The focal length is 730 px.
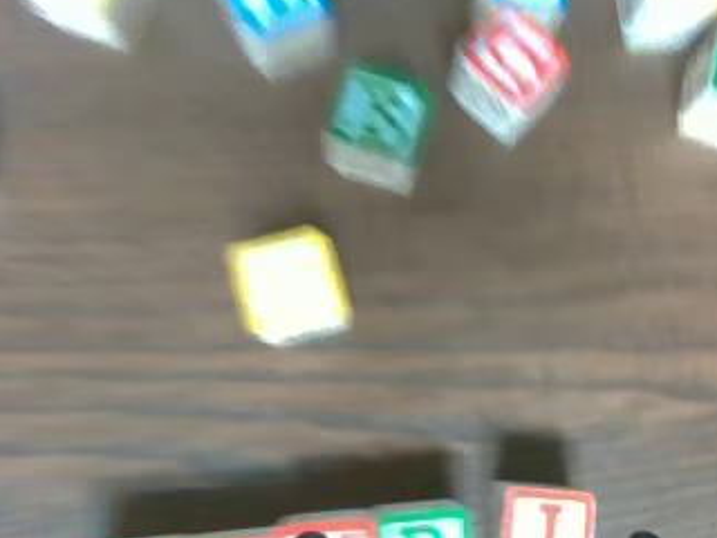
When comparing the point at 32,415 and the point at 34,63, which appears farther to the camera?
the point at 34,63

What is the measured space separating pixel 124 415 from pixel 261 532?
0.068m

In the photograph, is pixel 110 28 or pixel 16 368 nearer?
pixel 16 368

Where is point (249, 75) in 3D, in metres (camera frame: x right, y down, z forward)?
(-0.040, -0.073, 0.292)

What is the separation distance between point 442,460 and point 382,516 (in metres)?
0.041

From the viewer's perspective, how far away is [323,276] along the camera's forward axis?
244mm

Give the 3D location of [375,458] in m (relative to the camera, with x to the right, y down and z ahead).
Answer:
(0.007, 0.068, 0.260)

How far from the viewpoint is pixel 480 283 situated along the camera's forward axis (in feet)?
0.902

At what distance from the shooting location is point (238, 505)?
10.11 inches

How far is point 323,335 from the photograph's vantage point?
0.270 m

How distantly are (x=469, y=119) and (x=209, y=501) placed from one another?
0.563 feet

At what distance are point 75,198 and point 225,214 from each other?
0.052 metres

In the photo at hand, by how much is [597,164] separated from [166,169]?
165 mm

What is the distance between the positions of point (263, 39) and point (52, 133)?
0.085 meters

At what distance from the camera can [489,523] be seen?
25.5cm

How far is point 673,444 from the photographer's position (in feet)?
0.858

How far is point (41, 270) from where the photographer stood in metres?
0.274

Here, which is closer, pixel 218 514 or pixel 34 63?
pixel 218 514

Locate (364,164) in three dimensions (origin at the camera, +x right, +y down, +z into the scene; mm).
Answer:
(3, -37, 268)

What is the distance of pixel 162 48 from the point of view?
294 millimetres

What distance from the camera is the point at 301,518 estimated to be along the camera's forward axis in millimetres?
238
